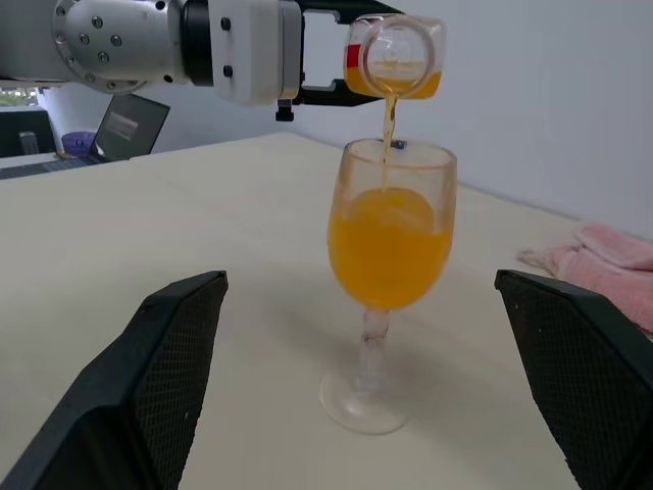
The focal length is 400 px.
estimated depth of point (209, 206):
54.1 centimeters
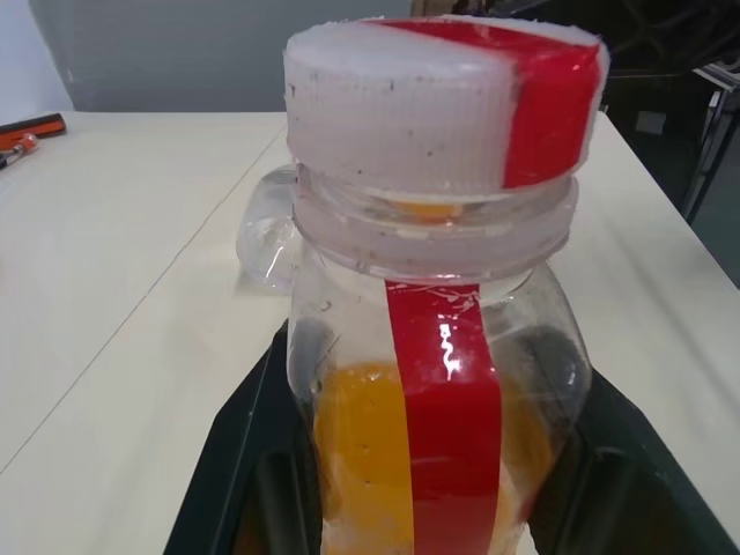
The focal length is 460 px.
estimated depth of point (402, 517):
6.4 centimeters
